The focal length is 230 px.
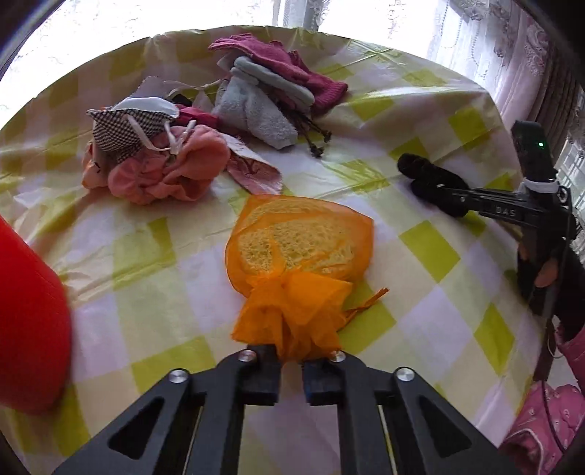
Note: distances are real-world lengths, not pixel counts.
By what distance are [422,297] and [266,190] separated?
0.158 m

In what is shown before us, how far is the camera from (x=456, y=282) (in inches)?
6.24

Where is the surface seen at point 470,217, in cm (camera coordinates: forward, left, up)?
(21.7, -23.2, 4.3)

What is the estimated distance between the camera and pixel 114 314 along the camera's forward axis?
11.8 cm

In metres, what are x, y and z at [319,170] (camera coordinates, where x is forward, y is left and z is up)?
(0.227, -0.032, 0.086)

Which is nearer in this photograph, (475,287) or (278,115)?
(475,287)

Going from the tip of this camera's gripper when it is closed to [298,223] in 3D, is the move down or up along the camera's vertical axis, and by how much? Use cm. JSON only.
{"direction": "up", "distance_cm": 5.3}

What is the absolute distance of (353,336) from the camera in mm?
130

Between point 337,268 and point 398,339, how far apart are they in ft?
0.216

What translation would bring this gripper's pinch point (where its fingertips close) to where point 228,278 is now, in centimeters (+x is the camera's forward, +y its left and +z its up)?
(1.5, 4.0, 1.7)

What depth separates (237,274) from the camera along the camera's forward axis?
0.125 metres

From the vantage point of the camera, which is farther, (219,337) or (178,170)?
(178,170)

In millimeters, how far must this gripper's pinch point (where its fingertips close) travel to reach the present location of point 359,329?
48

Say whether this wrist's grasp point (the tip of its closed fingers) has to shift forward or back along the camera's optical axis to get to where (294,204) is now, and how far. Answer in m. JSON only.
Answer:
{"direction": "forward", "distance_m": 0.028}

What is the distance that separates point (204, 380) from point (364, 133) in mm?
319

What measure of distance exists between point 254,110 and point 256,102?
0.013 m

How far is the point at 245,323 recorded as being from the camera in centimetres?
9.6

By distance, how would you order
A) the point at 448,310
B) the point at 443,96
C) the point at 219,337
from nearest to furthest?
the point at 219,337, the point at 448,310, the point at 443,96

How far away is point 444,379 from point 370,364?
63 mm

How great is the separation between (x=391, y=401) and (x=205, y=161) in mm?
199

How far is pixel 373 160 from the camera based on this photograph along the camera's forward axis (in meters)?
0.254

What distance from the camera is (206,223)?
0.171 meters

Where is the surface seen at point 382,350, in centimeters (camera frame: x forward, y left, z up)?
(12.4, -5.9, -6.3)

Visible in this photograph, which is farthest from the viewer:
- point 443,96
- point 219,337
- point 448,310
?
point 443,96

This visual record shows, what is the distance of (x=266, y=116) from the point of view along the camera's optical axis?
22.7 centimetres

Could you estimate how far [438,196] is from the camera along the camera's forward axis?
0.690ft
